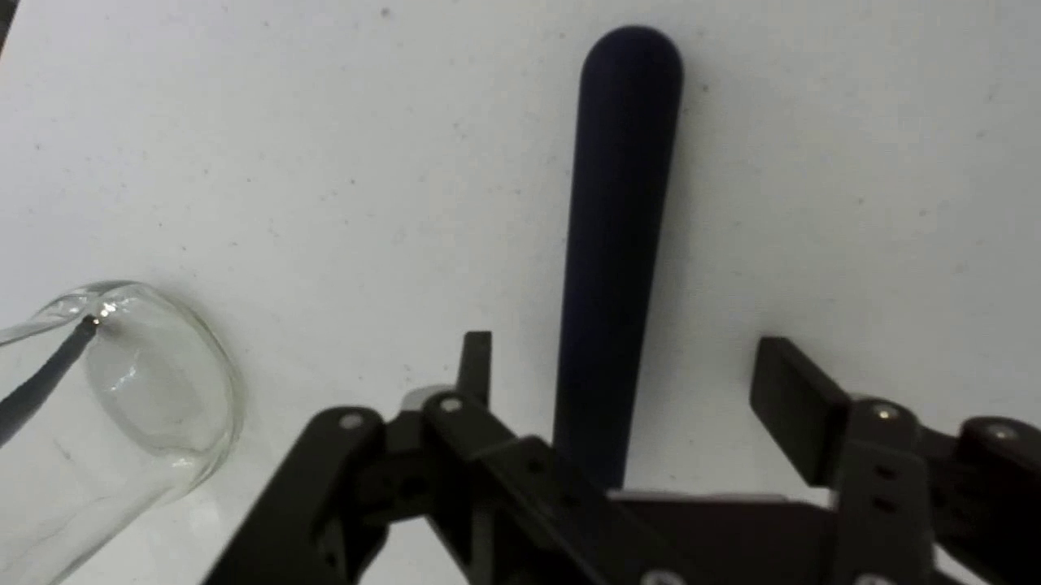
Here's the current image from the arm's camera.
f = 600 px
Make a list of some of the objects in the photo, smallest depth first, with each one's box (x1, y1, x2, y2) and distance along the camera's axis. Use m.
1. dark blue handle: [554, 27, 683, 488], 0.139 m
2. clear glass cup: [0, 281, 241, 585], 0.239 m

